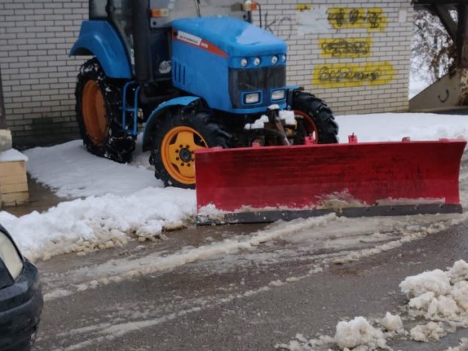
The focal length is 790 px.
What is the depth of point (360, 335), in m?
4.625
